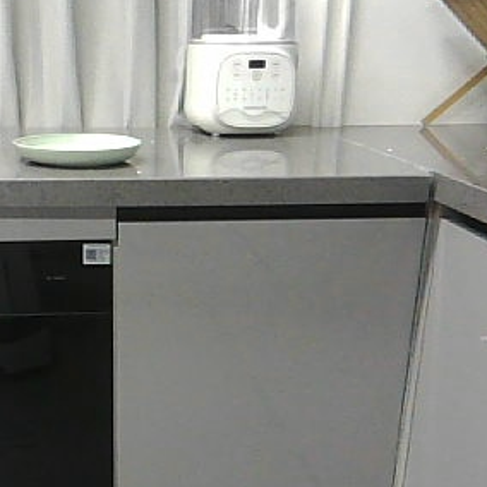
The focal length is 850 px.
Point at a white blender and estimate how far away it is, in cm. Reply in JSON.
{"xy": [240, 54], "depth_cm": 155.7}
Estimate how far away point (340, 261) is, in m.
1.271
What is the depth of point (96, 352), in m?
1.290
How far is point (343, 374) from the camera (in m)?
1.343
